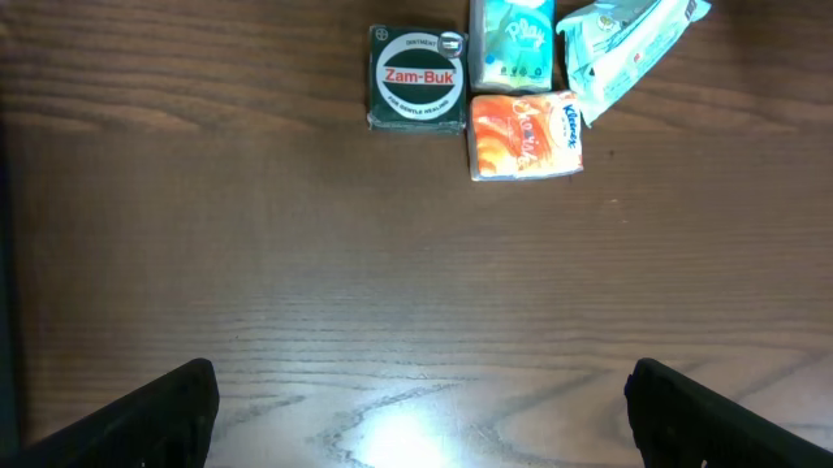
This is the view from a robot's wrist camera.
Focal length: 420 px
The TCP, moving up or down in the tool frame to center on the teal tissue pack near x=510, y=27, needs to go 2.9 in up.
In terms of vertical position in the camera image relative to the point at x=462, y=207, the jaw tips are further down.
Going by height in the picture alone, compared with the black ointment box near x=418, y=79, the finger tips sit lower.
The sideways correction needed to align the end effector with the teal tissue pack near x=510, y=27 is 2.3 in right.
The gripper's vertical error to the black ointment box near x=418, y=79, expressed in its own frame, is 1.7 in up.
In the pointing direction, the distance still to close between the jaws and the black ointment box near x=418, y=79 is 8.5 in.
